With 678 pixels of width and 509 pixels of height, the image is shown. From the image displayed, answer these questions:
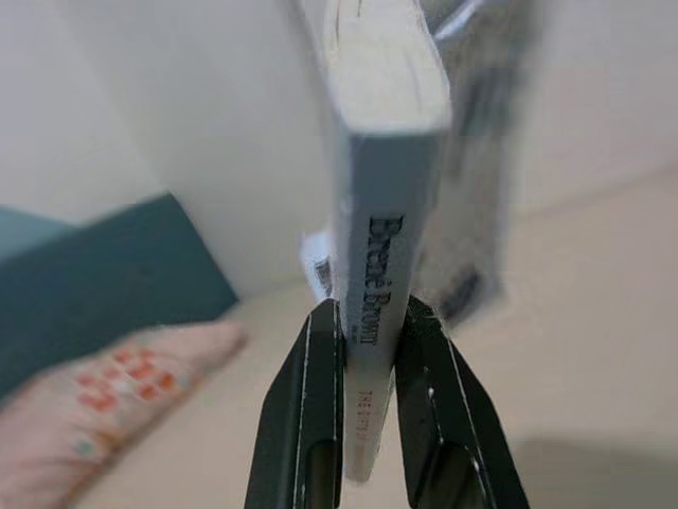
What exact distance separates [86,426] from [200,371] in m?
0.230

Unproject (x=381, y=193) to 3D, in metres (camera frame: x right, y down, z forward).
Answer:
(0.006, -0.008, 0.062)

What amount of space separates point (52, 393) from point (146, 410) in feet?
0.674

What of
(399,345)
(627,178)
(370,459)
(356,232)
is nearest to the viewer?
(356,232)

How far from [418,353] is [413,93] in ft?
0.145

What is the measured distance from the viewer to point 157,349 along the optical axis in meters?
0.947

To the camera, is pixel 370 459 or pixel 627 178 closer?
pixel 370 459

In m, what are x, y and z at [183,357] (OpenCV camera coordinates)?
(-0.346, 0.230, 0.940)

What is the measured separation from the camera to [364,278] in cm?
7.1

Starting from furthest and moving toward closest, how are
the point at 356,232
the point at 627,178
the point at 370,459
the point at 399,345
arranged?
the point at 627,178
the point at 370,459
the point at 399,345
the point at 356,232

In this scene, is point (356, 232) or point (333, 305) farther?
point (333, 305)

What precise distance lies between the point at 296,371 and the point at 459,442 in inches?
1.11

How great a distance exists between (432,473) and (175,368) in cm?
95.7

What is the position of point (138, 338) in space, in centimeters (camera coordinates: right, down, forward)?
(-48.3, 20.5, 101.7)

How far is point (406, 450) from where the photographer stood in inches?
3.08

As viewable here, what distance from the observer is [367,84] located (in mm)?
66

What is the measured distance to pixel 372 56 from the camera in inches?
2.70

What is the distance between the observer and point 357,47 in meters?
0.069

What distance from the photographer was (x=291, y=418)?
0.067 meters

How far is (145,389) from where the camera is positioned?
880 millimetres

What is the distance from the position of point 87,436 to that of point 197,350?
254 millimetres

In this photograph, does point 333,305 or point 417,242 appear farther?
point 333,305

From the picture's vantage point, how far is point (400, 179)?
0.204 ft
